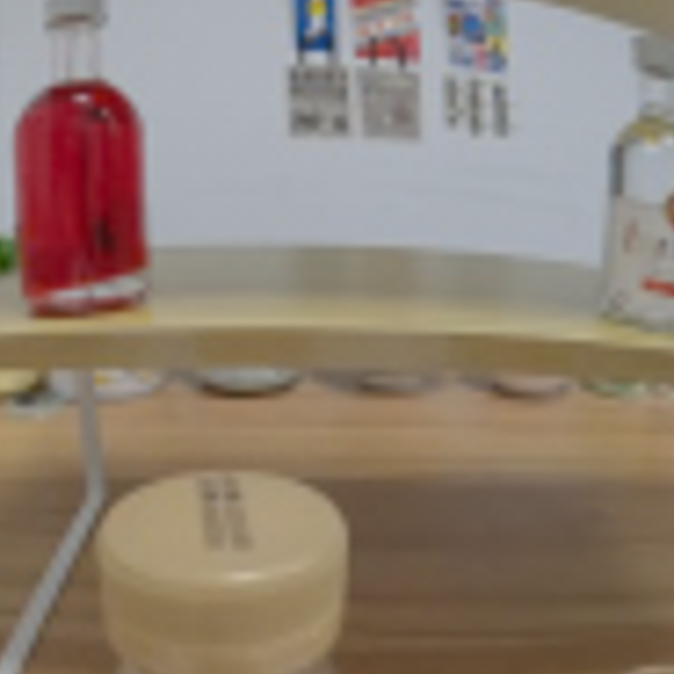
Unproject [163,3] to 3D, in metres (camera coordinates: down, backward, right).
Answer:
(-1.093, -1.770, -0.484)

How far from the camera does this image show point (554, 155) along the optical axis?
78.02 inches

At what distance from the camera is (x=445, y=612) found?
0.29 m

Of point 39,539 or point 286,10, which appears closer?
point 39,539

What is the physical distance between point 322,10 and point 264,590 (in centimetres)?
205.0

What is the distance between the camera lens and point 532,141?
1.97 m

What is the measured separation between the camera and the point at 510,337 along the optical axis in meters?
0.16

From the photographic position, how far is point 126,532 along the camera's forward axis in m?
0.08

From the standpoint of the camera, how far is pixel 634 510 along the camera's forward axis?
40.2 centimetres

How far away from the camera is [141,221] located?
177 mm

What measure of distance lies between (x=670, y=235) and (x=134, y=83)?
195.7cm

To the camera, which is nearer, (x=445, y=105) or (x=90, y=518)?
(x=90, y=518)

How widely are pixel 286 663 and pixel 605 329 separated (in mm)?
143

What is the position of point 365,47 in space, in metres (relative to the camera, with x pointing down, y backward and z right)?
(-0.923, -1.859, 0.129)

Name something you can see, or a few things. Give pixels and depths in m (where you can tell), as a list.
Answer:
- shelf [380,308]
- wooden table [489,597]: 0.302 m
- clear bottle [655,199]
- red bottle [76,184]: 0.158 m

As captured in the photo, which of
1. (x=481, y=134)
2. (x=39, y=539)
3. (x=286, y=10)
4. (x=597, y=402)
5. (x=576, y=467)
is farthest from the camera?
(x=481, y=134)

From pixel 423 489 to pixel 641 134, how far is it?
29.7 centimetres

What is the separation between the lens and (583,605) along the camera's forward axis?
0.30 meters
